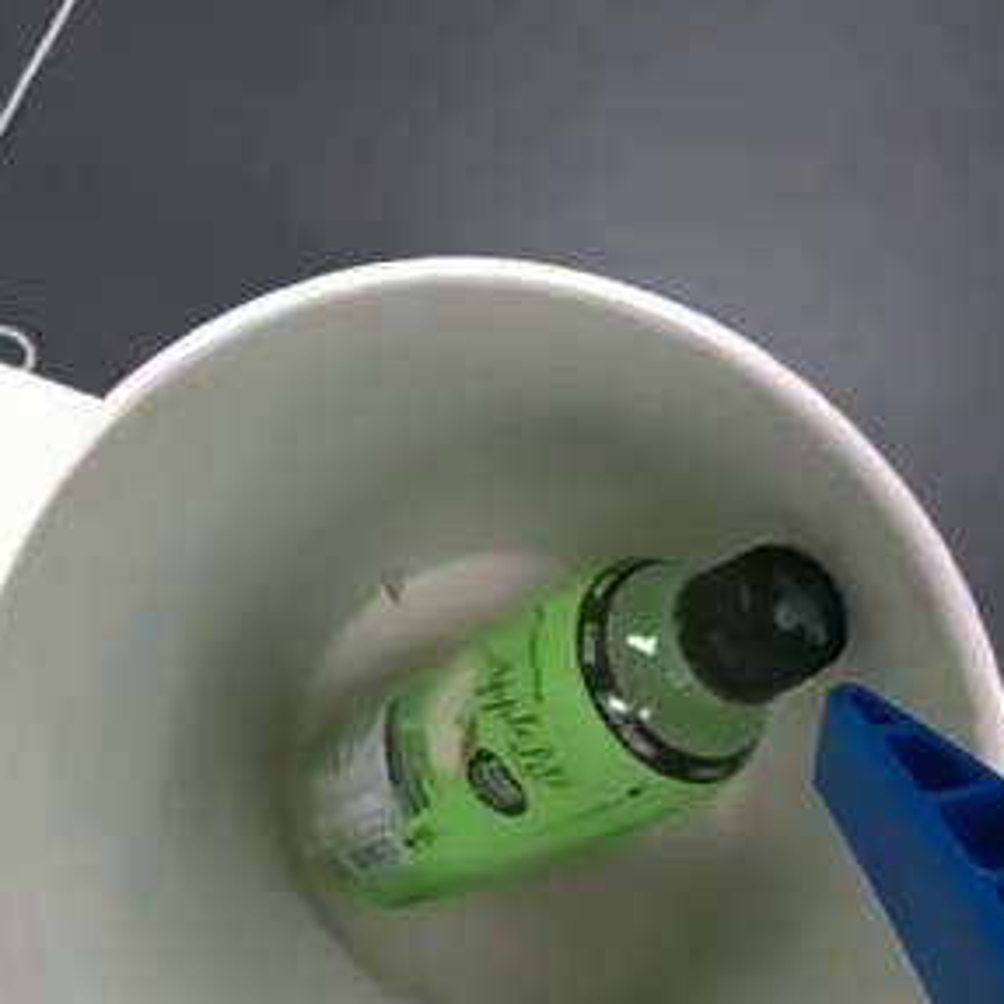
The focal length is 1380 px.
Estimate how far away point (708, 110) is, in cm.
129.3
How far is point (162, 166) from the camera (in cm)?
137.6
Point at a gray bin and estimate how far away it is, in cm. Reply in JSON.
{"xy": [78, 963], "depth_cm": 30.3}
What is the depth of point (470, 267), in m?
0.289
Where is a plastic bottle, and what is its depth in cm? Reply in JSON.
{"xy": [533, 739], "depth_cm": 32.9}
